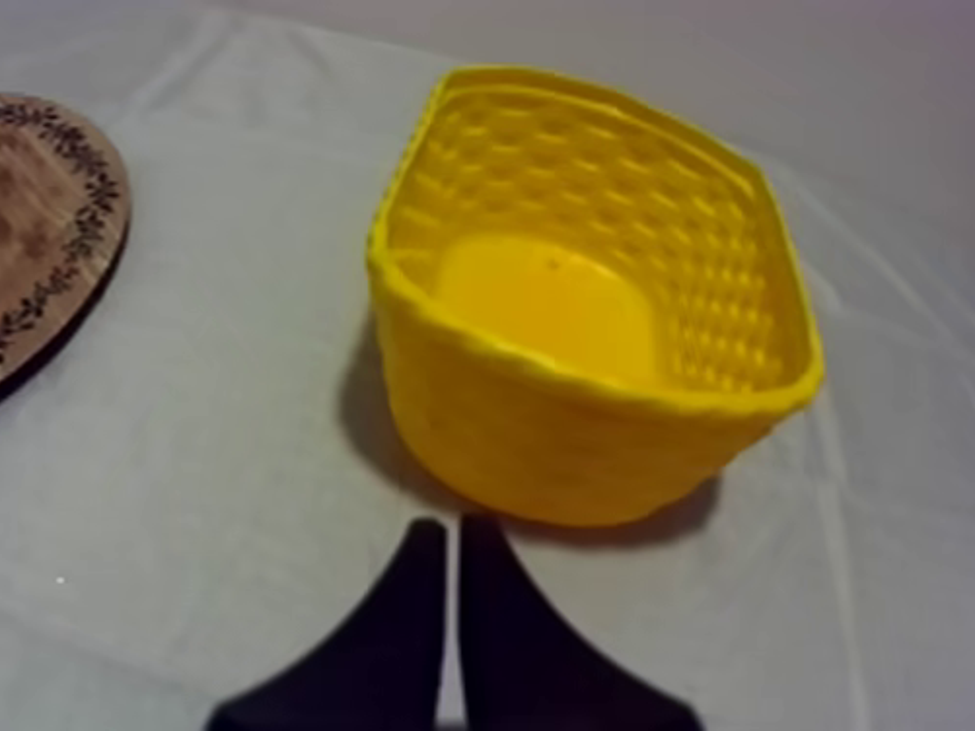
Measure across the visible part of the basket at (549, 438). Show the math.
Physical span ≈ 16.2 cm
Edge pixels: (375, 220), (794, 411)
Apparent span = √((794 − 375)² + (411 − 220)²) = 460 px
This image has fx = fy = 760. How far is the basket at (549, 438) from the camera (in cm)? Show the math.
Distance from the camera = focal length × physical span ÷ apparent span = 760 × 16.2 ÷ 460 = 26.8 cm
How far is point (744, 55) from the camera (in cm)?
56.5
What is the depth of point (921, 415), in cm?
43.3
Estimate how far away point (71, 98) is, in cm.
44.7
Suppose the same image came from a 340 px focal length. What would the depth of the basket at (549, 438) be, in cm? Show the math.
Distance from the camera = focal length × physical span ÷ apparent span = 340 × 16.2 ÷ 460 = 12.0 cm
